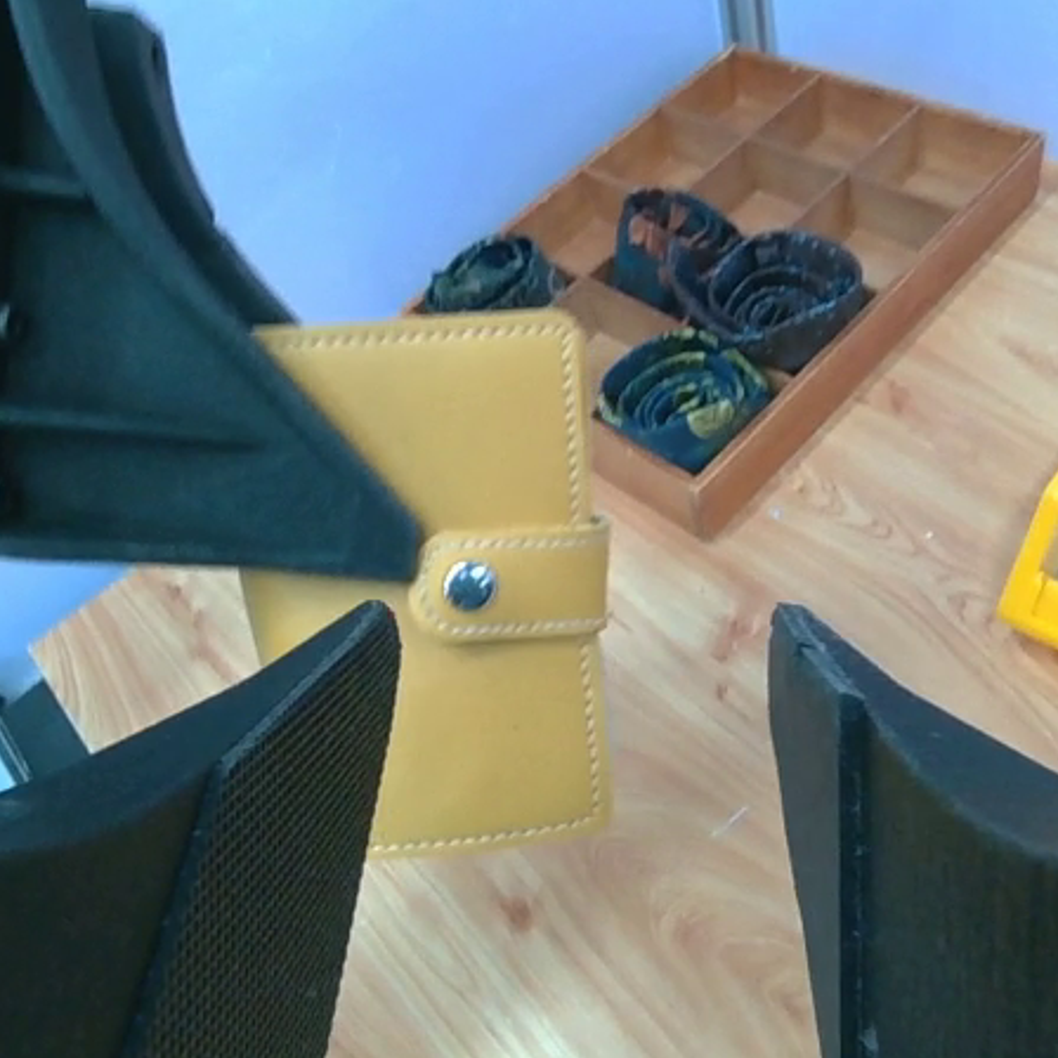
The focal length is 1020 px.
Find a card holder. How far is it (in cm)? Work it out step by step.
Location: (447, 393)
Edge pixels: (409, 323), (445, 851)
Size in the image = sqrt((445 - 409)^2 + (851 - 323)^2) = 529 px
Actual size: about 10.6 cm
Distance = focal length * actual size / size in the image = 1020 * 10.6 / 529 = 20.4 cm
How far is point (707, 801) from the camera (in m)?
0.471
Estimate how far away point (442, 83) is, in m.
0.648
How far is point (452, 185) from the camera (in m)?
0.689
